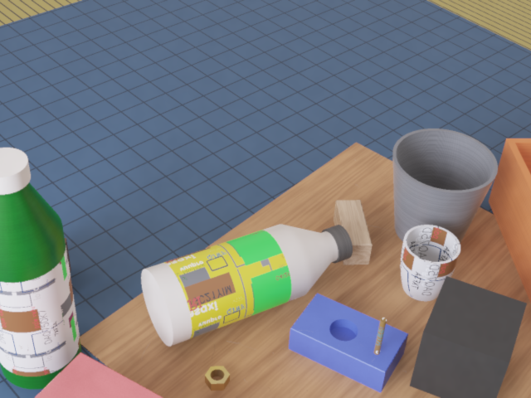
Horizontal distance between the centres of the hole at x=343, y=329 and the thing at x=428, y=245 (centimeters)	10
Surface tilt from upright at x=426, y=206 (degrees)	9
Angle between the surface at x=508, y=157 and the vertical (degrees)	0
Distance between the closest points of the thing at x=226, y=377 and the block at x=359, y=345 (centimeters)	6
